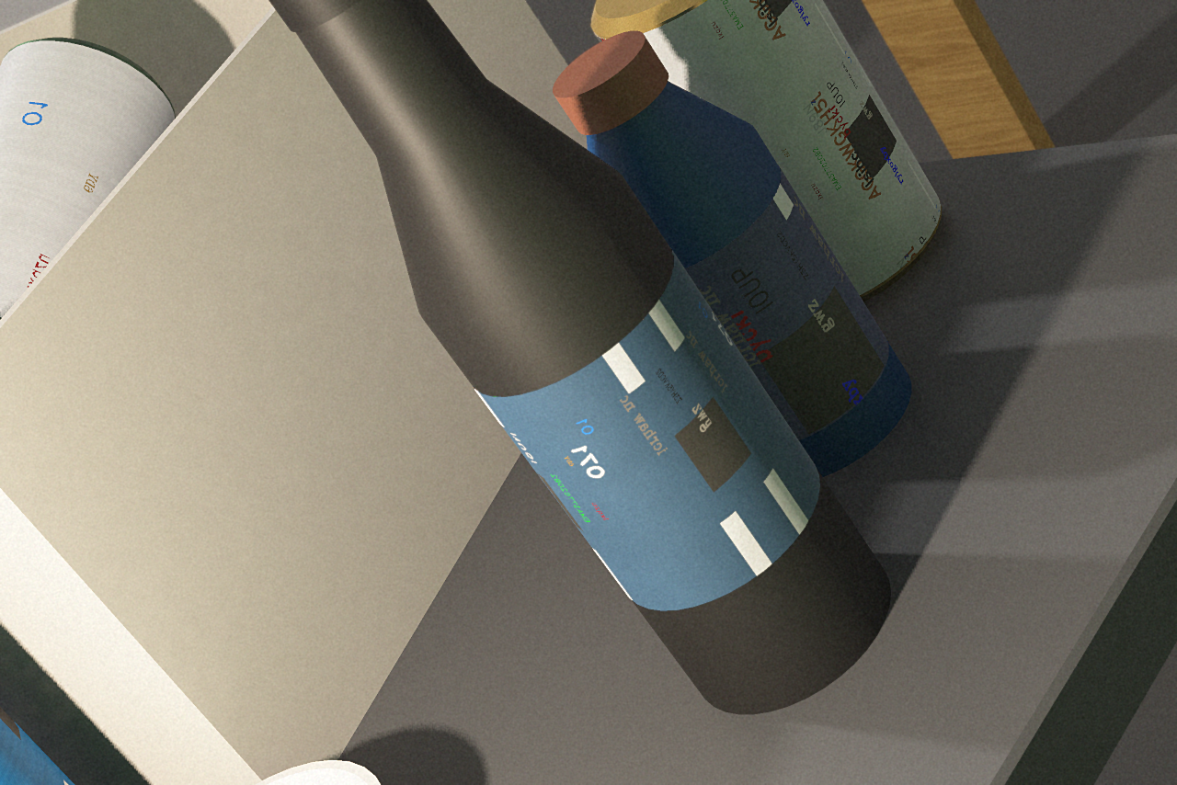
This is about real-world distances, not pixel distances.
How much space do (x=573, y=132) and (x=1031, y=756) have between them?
36.7 cm

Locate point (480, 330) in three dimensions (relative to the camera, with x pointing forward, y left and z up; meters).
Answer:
(0.522, 0.025, 0.015)

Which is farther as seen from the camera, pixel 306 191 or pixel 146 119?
pixel 146 119

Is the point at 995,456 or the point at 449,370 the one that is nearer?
the point at 995,456

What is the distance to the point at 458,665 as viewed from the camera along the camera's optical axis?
68.3 cm

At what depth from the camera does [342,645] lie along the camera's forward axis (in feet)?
2.259

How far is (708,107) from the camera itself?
0.621 meters

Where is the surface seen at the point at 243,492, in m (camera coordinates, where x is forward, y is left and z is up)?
(0.668, 0.104, -0.030)

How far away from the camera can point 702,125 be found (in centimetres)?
61.3

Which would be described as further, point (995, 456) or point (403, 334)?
point (403, 334)

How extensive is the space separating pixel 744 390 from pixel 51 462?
199 millimetres

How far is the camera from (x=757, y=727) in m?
0.578

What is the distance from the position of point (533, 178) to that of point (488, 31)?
290 mm

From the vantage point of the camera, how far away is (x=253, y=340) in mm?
681

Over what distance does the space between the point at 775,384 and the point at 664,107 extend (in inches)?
3.41

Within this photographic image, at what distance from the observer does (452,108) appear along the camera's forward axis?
0.509 meters

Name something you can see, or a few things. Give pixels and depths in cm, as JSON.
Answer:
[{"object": "bottle", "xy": [743, 247], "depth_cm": 61.5}]

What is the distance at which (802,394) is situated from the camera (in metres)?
0.637
